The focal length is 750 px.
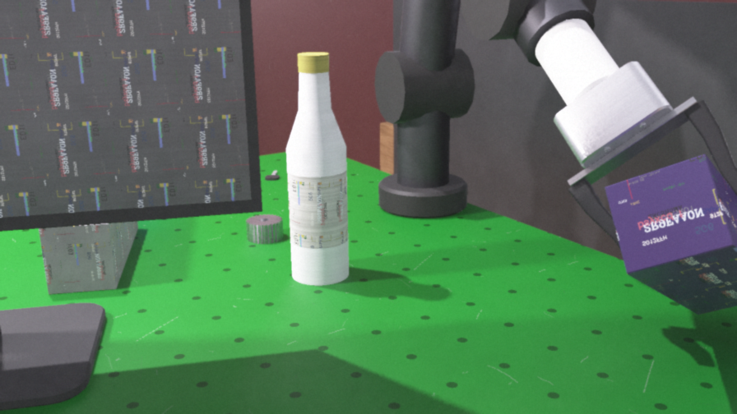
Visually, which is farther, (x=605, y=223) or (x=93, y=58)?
(x=605, y=223)

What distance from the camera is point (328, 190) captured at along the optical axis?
0.744m

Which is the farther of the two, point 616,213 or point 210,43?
point 210,43

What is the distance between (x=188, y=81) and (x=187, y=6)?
0.057 meters

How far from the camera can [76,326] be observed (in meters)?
0.664

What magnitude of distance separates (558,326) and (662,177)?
8.14 inches

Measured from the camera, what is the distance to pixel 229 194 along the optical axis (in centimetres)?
62.4

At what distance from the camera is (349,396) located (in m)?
0.567

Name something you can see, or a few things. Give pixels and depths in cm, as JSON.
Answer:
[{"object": "box", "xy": [679, 233], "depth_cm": 49.9}, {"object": "gear", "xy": [264, 229], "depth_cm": 88.6}, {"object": "bottle", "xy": [317, 181], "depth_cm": 73.8}]

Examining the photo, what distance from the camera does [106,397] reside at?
0.569 meters

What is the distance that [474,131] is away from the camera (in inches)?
50.33

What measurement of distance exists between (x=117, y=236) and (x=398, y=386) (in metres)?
0.374

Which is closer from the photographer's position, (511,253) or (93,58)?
(93,58)

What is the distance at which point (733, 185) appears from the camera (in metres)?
0.580

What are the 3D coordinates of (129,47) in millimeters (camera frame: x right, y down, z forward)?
(-183, -122, 575)

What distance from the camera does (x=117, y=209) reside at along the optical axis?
0.609m

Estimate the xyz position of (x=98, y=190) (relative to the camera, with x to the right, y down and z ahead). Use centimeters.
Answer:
(-21.6, -1.3, 60.0)

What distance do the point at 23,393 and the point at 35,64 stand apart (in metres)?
0.246
